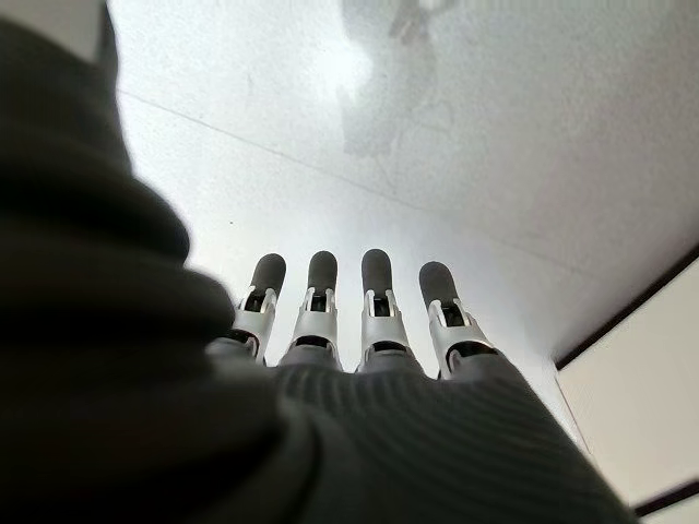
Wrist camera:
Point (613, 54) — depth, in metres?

Depth: 0.205 m.

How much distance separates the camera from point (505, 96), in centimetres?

Looks like 23.1 cm.

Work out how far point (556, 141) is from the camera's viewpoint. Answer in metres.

0.242 m.

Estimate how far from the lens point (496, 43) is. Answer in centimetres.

Approximately 21.3 cm.

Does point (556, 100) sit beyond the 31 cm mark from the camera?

nope

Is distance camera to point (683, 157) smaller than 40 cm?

yep

